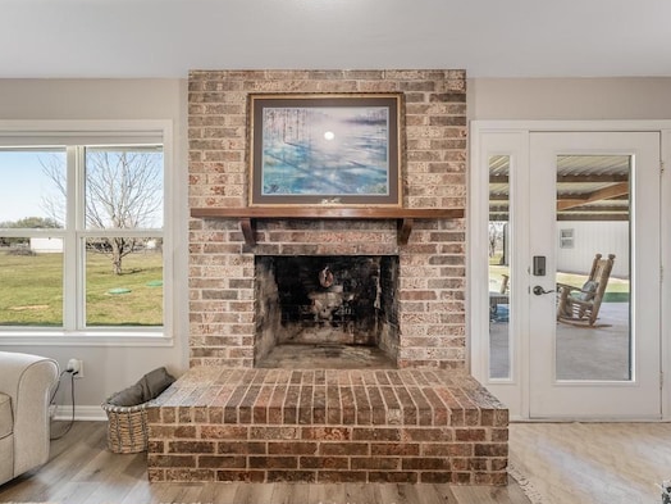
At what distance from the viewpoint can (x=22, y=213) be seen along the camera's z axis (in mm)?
2757

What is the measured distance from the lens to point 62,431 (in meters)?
2.43

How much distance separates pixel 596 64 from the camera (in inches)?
96.2

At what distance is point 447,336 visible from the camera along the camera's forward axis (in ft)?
8.30

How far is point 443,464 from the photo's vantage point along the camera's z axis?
194 cm

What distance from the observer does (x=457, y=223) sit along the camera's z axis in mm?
2556

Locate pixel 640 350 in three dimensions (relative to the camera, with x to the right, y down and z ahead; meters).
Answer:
(2.00, 0.65, 2.67)

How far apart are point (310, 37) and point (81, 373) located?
2.53 m

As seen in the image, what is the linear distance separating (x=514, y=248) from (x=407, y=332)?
907 mm

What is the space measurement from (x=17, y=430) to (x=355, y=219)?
2.05m

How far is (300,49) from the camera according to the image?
2236 millimetres

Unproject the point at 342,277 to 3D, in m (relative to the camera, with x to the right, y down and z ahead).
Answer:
(0.05, 0.20, 3.06)

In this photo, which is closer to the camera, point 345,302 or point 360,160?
point 360,160

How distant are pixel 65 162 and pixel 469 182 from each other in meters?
2.76

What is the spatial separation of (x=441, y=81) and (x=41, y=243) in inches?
115

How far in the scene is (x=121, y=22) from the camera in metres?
1.94

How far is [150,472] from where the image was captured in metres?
1.90

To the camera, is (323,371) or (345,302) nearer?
(323,371)

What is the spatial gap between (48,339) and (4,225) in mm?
889

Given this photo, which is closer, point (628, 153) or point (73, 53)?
point (73, 53)

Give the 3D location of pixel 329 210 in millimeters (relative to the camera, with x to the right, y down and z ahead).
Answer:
(-35, -234, 2281)
